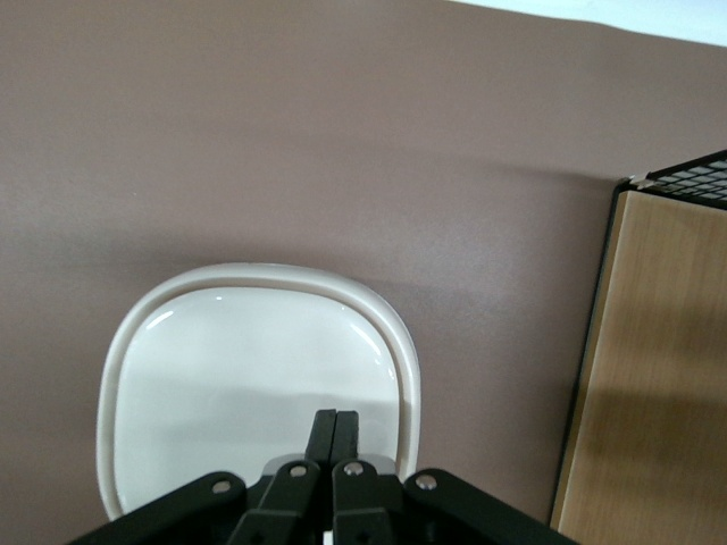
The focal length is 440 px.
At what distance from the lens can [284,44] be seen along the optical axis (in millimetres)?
310

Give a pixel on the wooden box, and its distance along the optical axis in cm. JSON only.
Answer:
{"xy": [649, 375], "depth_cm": 30.2}

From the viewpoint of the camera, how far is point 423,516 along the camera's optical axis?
98 mm

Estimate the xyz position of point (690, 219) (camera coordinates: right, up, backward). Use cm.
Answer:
(22.3, 3.7, -30.1)

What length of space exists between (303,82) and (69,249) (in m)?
0.204

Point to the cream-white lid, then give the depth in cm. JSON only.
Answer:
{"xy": [251, 375], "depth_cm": 17.1}

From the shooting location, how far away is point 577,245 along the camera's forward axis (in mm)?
316

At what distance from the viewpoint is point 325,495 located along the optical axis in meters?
0.117

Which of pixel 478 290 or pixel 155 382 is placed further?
pixel 478 290

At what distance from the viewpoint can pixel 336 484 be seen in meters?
0.104

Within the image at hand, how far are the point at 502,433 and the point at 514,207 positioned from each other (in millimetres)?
163

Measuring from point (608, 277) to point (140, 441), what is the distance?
0.973 feet

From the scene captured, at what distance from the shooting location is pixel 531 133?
315mm

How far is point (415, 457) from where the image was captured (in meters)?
0.177

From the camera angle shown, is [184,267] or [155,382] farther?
[184,267]

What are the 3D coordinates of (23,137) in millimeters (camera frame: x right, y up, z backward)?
(-244, 96, -306)

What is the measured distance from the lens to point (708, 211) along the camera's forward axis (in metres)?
0.301

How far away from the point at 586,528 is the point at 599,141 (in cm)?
27.5

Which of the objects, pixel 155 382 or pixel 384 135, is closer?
pixel 155 382

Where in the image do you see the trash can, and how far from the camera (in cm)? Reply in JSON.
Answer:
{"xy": [391, 340], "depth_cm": 17.4}
